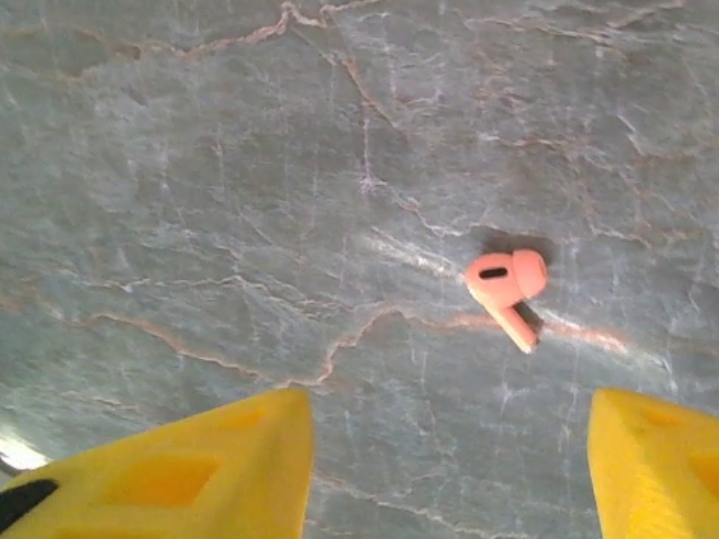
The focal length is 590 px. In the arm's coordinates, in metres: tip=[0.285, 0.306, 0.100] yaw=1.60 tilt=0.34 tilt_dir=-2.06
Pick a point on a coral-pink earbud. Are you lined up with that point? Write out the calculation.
Coral-pink earbud: at (506, 291)
Where the gripper would land: (531, 243)
Error right in the image ≈ -0.004 m
Error up in the image ≈ -0.011 m
Image right, in the arm's axes = (cos(yaw), sin(yaw)) = (cos(1.60), sin(1.60)) = (-0.029, 1.000)
Image up, in the arm's axes = (-sin(yaw), cos(yaw)) = (-1.000, -0.029)
Move = error right × image right + error up × image up = -0.004 × (-0.029, 1.000) + (-0.011) × (-1.000, -0.029) = (0.011, -0.004) m
Goal = tip + move = (0.285, 0.306) + (0.011, -0.004) = (0.296, 0.302) m
Distance to move = √(0.011² + (-0.004)²) = 0.012 m
Lined up (within 0.02 m)? 0.012 < 0.02, so yes
